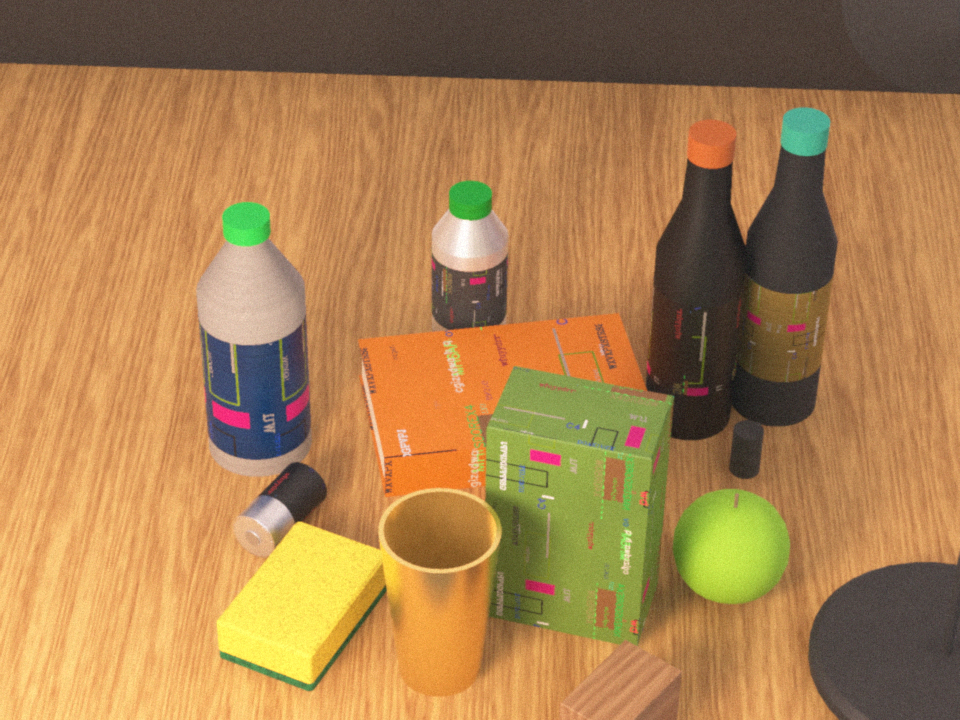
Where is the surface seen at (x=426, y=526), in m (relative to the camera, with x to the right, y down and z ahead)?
(-0.032, 0.099, 1.365)

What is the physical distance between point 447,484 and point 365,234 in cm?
29.5

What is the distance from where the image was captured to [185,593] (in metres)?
1.444

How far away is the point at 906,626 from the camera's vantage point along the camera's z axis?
1405mm

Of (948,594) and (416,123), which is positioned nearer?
(948,594)

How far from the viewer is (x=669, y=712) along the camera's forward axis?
1.350 metres

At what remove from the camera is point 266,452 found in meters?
1.517

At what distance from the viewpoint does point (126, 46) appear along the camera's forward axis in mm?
1912

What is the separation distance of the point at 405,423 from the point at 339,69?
492 millimetres

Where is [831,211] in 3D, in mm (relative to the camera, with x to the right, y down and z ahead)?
(272, -115, 1776)

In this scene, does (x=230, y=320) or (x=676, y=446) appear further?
(x=676, y=446)

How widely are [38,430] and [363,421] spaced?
22.2 cm

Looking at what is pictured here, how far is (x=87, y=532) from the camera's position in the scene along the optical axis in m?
1.486

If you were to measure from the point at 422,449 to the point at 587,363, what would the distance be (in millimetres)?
144

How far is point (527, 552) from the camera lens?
1.387m

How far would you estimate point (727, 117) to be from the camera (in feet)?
6.158

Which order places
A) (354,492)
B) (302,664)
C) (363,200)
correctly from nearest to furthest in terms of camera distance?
(302,664) < (354,492) < (363,200)

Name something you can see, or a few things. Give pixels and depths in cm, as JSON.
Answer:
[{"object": "cup", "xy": [439, 598], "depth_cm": 131.5}]
